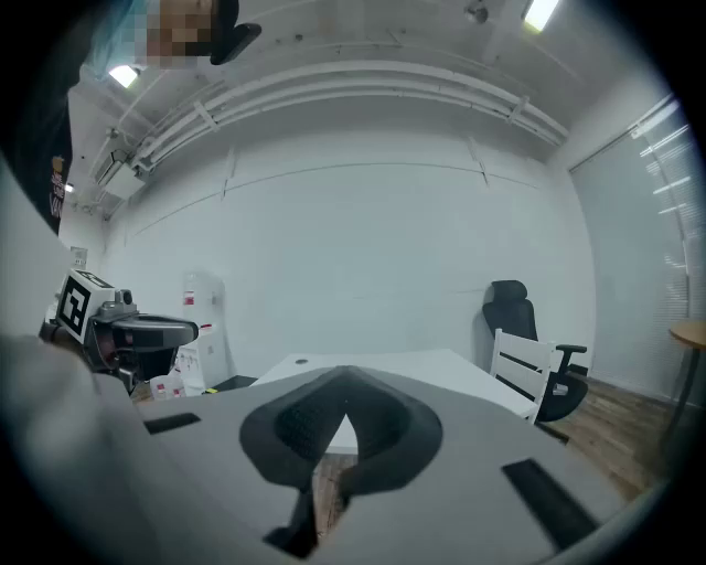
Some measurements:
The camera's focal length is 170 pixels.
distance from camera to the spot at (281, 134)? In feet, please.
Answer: 4 feet
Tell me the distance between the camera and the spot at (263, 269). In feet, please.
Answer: 4 feet
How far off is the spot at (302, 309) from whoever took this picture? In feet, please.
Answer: 4 feet
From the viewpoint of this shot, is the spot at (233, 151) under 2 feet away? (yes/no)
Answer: no
